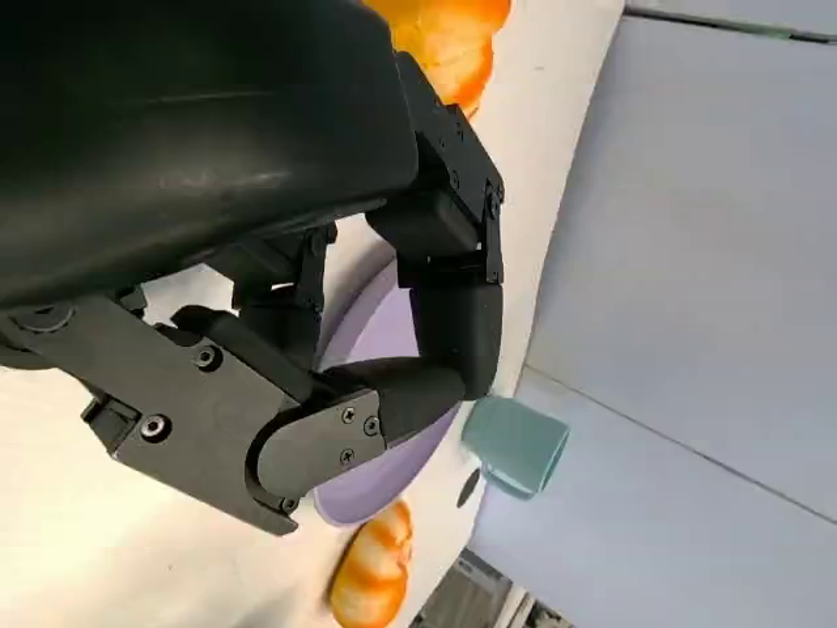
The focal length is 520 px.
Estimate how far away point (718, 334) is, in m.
0.469
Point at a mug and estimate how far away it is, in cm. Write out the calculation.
Pixel: (518, 444)
Endpoints: (464, 426), (555, 467)
Span in the image = sqrt((555 - 464)^2 + (467 - 426)^2) = 100 px
Real span ≈ 9.2 cm
Depth = focal length * real span / span in the image = 520 * 9.2 / 100 = 47.8 cm
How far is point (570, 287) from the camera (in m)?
0.542
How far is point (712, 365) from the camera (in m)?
0.479
